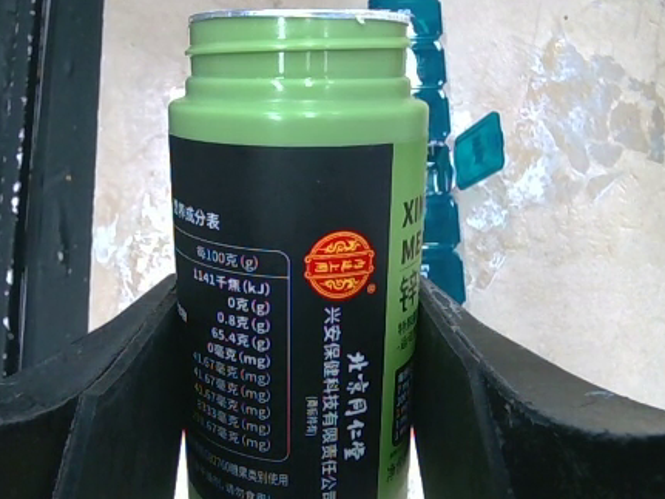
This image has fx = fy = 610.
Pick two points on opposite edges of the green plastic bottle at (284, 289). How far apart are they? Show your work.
True size ≈ 4.5 cm
Opposite edges: (178, 289), (417, 289)
Apparent size = 417 − 178 = 239 px
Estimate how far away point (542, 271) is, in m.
0.313
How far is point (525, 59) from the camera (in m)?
0.345
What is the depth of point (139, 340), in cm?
9.9
